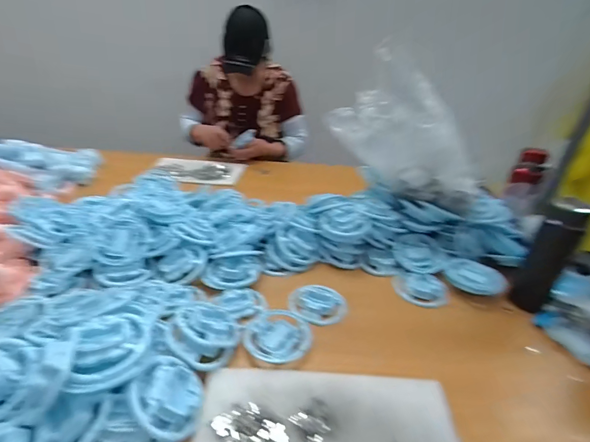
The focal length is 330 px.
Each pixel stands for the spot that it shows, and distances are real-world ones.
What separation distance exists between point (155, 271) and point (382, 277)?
482mm

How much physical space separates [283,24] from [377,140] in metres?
1.159

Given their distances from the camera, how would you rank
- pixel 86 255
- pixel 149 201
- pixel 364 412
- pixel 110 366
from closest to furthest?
pixel 110 366, pixel 364 412, pixel 86 255, pixel 149 201

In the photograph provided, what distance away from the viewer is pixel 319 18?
1512 mm

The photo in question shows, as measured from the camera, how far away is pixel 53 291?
60.7 cm

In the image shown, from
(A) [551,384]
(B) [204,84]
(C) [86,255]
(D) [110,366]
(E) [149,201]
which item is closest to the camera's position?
(D) [110,366]

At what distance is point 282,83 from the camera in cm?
132.7

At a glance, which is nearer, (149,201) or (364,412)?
(364,412)

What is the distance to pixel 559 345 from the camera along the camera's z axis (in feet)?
1.780

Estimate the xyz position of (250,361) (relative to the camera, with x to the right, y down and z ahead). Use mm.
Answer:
(-70, 223, 522)

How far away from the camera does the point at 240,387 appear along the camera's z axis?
18.14 inches

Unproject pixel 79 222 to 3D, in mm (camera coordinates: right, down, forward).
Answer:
(-447, 4, 706)

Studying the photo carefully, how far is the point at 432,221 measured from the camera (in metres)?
0.724

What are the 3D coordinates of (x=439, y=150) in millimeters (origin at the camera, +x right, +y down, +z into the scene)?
(345, -167, 786)

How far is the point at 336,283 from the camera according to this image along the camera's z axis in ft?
2.618

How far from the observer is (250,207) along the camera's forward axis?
2.699 feet

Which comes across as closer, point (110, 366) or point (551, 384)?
point (110, 366)

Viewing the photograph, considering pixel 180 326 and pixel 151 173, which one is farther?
pixel 151 173

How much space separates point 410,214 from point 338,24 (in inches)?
41.68

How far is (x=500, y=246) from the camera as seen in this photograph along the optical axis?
0.709m

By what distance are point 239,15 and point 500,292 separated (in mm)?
1112

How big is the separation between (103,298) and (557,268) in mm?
781

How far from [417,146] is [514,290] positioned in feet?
1.251
